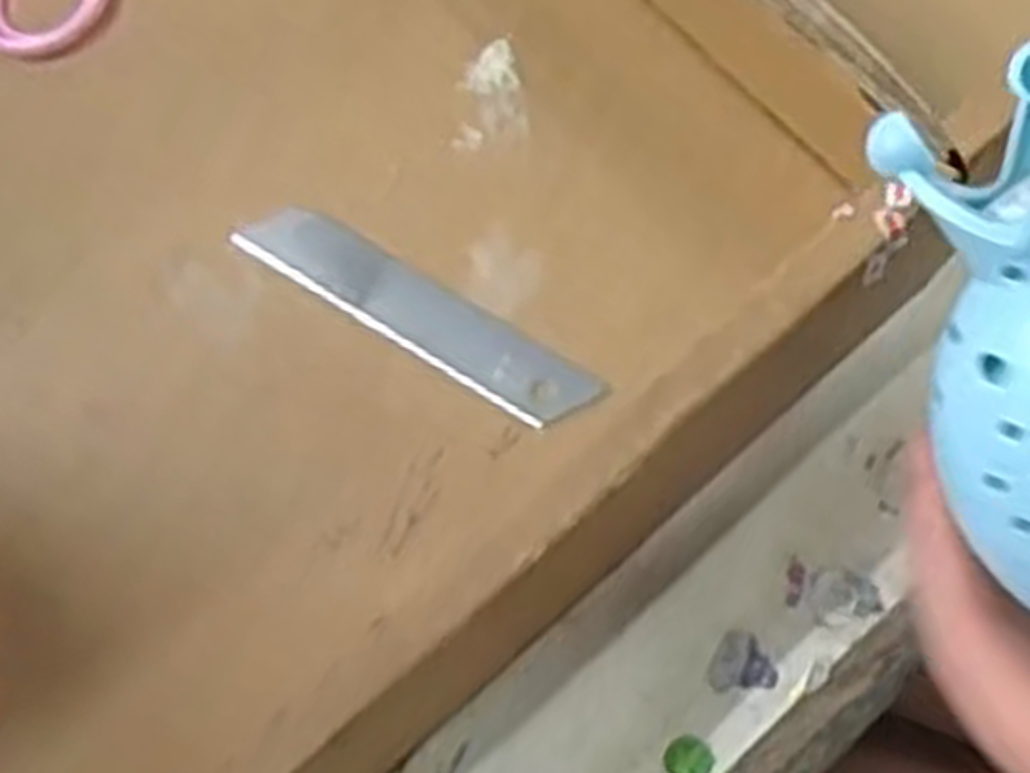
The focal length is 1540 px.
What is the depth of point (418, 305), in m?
0.38
